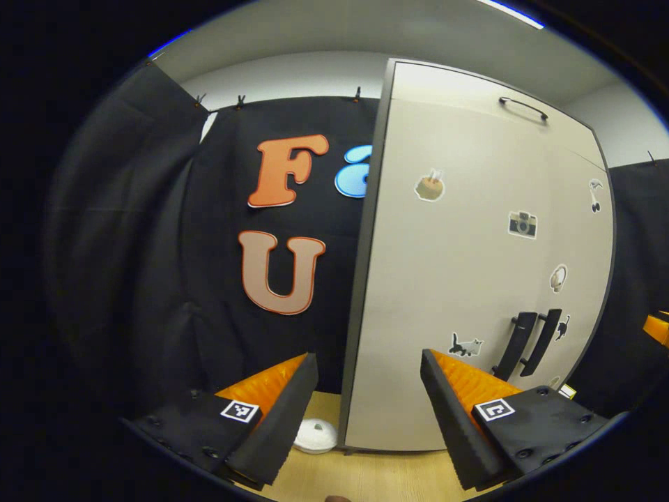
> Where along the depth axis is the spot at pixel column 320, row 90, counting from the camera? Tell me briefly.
Roughly 85.3 centimeters.
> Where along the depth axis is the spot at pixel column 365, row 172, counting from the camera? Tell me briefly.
Roughly 80.3 centimeters.
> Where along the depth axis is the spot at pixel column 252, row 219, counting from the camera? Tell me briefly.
Roughly 84.1 centimeters.
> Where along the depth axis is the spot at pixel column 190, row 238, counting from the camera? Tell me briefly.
Roughly 77.7 centimeters.
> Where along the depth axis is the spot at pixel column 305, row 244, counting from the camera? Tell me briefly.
Roughly 82.6 centimeters.
